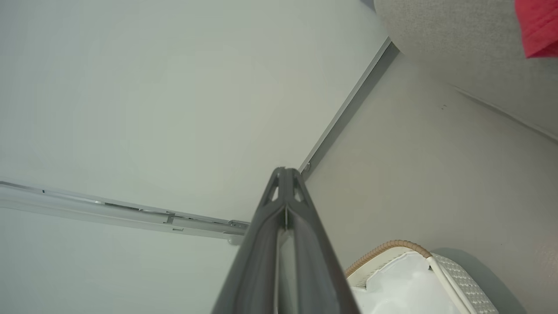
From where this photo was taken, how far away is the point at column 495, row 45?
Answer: ~182 mm
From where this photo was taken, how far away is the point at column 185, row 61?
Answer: ~592 mm
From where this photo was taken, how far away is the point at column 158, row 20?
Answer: ~521 mm
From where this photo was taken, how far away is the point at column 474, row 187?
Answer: ~413 mm
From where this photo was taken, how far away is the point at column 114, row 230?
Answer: ~759 mm
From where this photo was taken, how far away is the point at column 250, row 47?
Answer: ~601 mm
